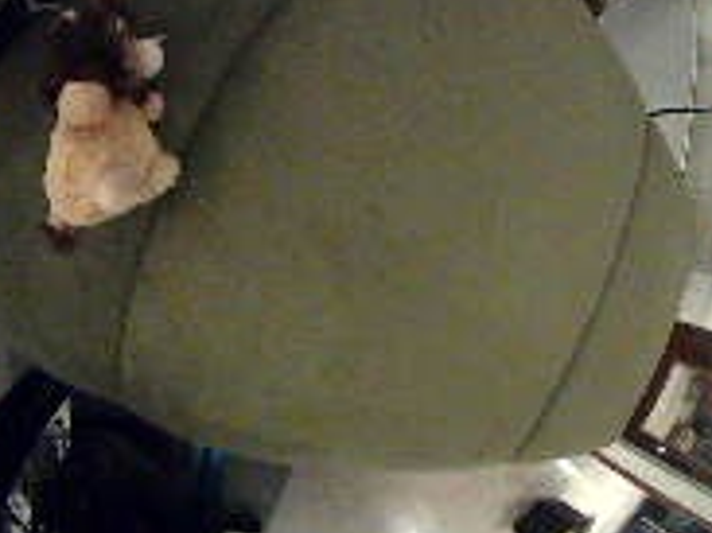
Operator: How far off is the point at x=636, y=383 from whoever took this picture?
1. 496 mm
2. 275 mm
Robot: 1. 496 mm
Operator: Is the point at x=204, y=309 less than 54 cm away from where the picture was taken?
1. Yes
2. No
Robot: 1. Yes
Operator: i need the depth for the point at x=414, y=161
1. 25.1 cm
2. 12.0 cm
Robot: 1. 25.1 cm
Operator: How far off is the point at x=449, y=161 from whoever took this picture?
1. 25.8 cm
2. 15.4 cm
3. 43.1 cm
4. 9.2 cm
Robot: 1. 25.8 cm
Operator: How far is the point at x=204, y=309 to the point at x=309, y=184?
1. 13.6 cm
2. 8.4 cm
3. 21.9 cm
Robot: 1. 13.6 cm
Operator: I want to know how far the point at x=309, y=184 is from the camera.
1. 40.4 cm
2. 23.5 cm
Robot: 2. 23.5 cm
